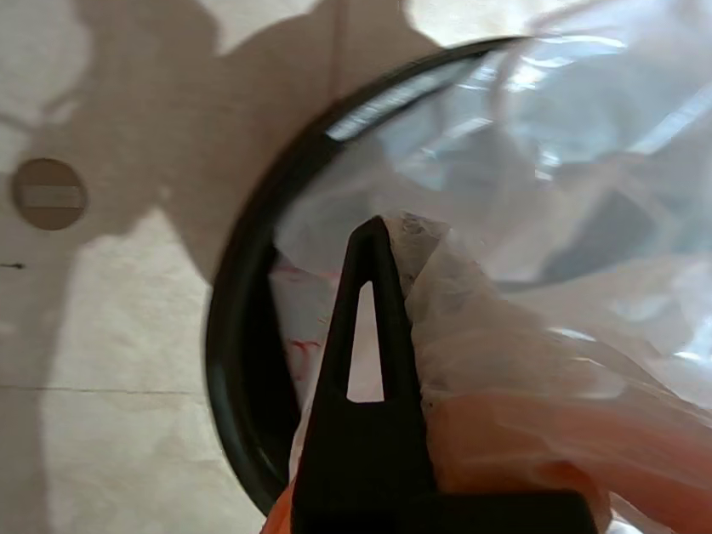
### Point (327, 14) — depth? No need to be exact. Reply in plain English.
Depth: 394 millimeters.

### What depth does the camera see point (164, 155) at? No need to be exact. Reply in plain English.
Its depth is about 407 millimeters.

### From where this photo was taken, how far away is point (96, 275)? No need to be exact. Reply in plain English.
It's 429 millimeters away.

